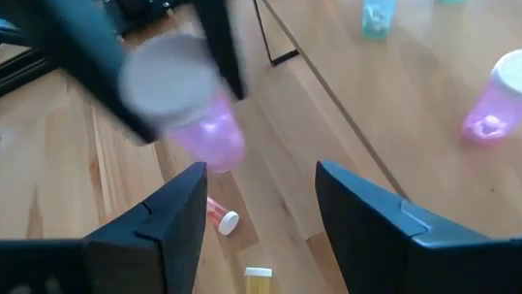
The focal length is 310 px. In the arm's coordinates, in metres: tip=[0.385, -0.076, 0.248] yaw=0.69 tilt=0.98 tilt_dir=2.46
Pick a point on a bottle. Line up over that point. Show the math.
Bottle: pixel (197, 124)
Spot straight below the gripper: (319, 275)
Error right in the image ≈ -0.018 m
Error up in the image ≈ 0.008 m
Image right, in the arm's axes = (cos(yaw), sin(yaw)) = (cos(0.69), sin(0.69)) = (0.771, 0.637)
Image up, in the arm's axes = (-sin(yaw), cos(yaw)) = (-0.637, 0.771)
Move = error right × image right + error up × image up = -0.018 × (0.771, 0.637) + 0.008 × (-0.637, 0.771) = (-0.019, -0.005) m
Goal = tip + move = (0.385, -0.076) + (-0.019, -0.005) = (0.366, -0.081) m
Distance to move = √((-0.019)² + (-0.005)²) = 0.01965 m
Lined up already (within 0.02 m)? 0.01965 < 0.02, so yes
